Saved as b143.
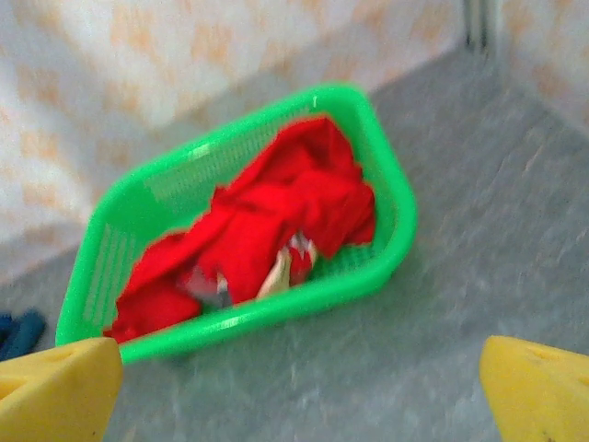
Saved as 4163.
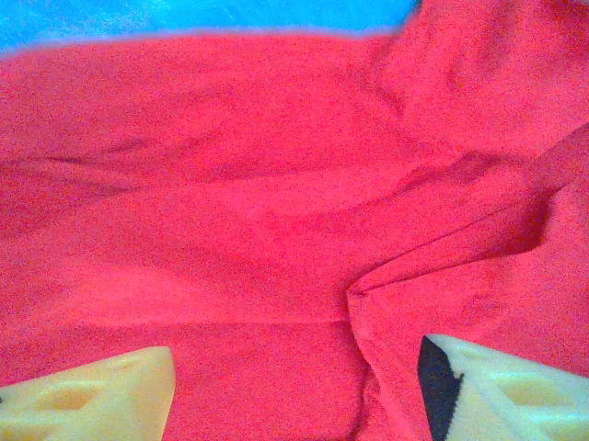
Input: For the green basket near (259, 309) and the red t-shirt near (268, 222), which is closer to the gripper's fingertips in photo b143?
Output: The green basket
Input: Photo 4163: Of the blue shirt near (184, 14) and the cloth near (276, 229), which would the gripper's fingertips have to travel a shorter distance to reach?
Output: The cloth
